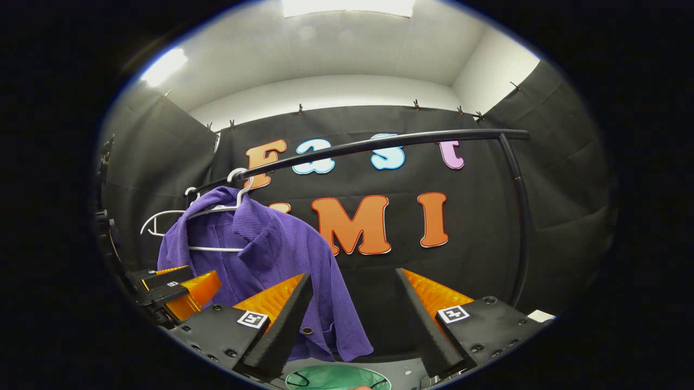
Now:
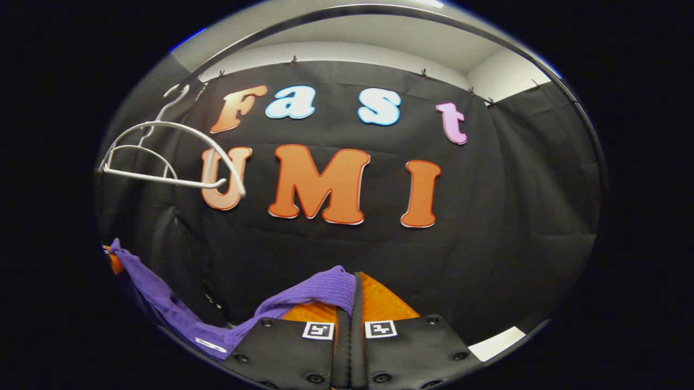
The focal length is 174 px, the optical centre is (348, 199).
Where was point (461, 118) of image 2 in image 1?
[455, 143]
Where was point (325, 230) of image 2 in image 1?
[362, 261]
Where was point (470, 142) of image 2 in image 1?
[467, 163]
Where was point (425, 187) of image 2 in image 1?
[436, 213]
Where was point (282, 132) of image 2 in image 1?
[312, 187]
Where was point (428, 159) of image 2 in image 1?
[434, 190]
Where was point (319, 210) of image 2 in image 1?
[355, 247]
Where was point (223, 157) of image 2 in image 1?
hidden
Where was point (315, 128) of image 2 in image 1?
[339, 180]
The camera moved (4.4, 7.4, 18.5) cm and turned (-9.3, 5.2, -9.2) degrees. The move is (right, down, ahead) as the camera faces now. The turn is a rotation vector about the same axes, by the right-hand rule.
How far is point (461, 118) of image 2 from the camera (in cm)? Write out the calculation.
In image 1: (455, 143)
Lens distortion: too large to triangulate
Estimated depth ~ 74.1 cm
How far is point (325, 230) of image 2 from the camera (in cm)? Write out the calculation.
In image 1: (362, 261)
Lens distortion: too large to triangulate
Estimated depth ~ 64.1 cm
